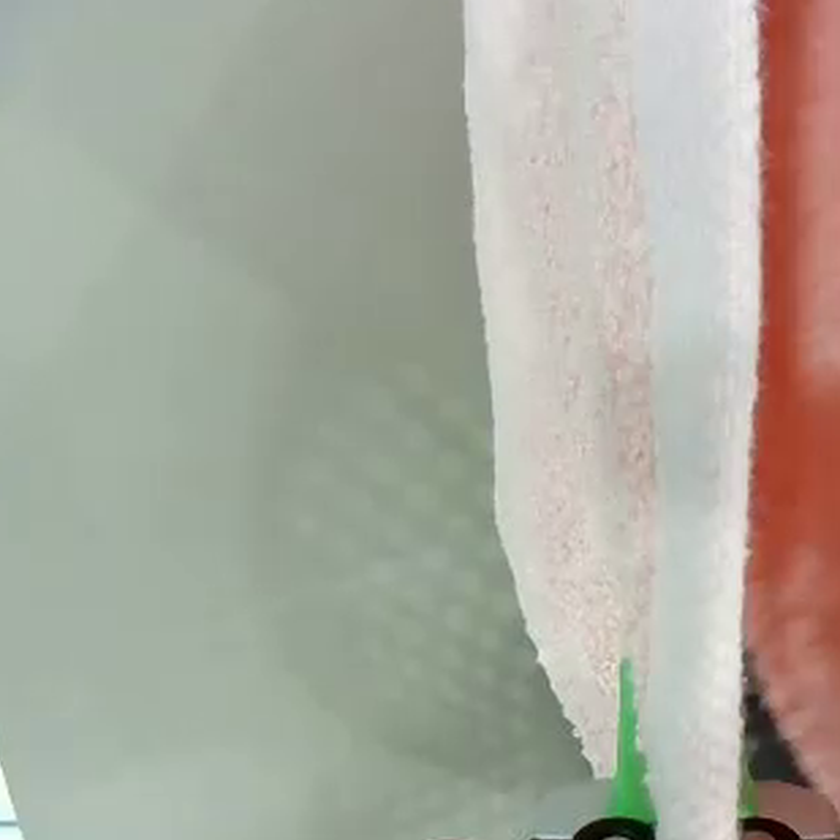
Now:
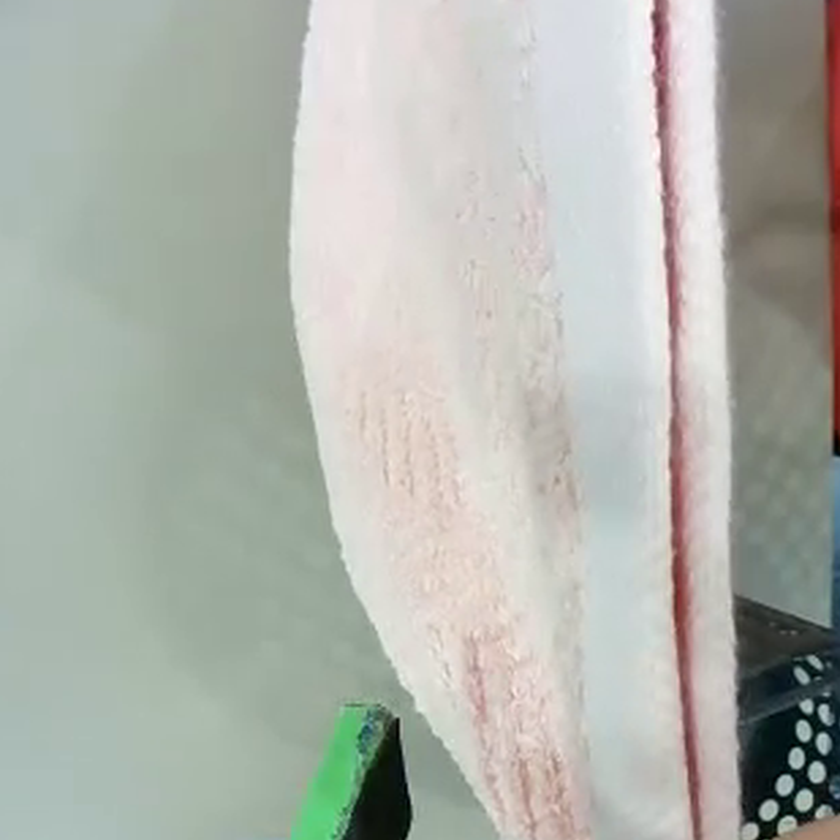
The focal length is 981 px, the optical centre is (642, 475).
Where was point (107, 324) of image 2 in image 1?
[214, 305]
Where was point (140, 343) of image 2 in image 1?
[249, 326]
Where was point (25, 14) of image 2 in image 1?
out of view
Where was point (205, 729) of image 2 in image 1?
[298, 728]
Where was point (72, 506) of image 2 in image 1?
[169, 493]
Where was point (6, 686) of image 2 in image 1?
[91, 673]
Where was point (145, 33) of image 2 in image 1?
out of view
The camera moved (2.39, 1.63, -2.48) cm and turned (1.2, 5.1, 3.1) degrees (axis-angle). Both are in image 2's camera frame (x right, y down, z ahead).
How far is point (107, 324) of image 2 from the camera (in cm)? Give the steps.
In image 1: (214, 305)
Lens distortion: too large to triangulate
Depth ≈ 45.9 cm
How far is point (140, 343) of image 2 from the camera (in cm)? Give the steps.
In image 1: (249, 326)
Lens distortion: too large to triangulate
Depth ≈ 46.7 cm
